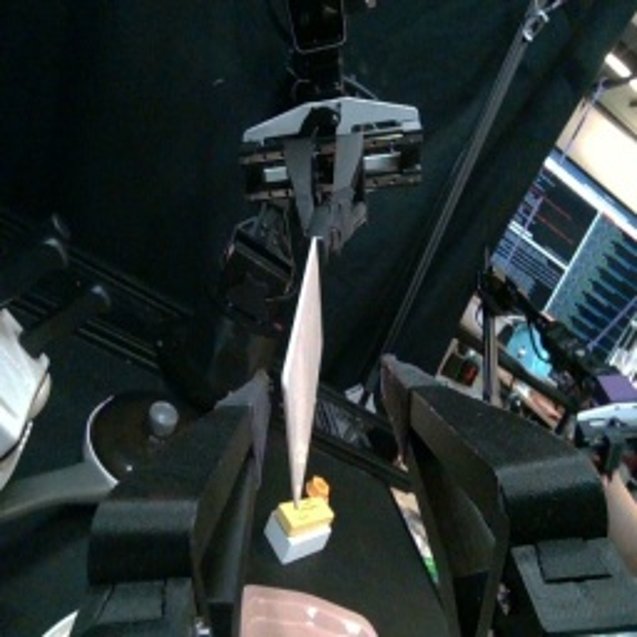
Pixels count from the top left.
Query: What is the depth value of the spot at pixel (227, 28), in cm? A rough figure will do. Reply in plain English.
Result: Along the camera's viewing axis, the spot at pixel (227, 28) is 70 cm out.
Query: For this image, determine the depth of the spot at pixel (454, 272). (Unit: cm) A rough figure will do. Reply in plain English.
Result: The distance from the camera to the spot at pixel (454, 272) is 100 cm.
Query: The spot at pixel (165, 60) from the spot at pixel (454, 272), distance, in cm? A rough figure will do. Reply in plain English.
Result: The straight-line distance between the spot at pixel (165, 60) and the spot at pixel (454, 272) is 74 cm.
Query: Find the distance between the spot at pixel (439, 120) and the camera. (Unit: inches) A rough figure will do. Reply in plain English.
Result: The estimated depth of the spot at pixel (439, 120) from the camera is 34 in.
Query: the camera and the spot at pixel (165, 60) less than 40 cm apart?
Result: no
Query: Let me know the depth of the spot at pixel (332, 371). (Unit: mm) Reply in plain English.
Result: The estimated depth of the spot at pixel (332, 371) from the camera is 984 mm.
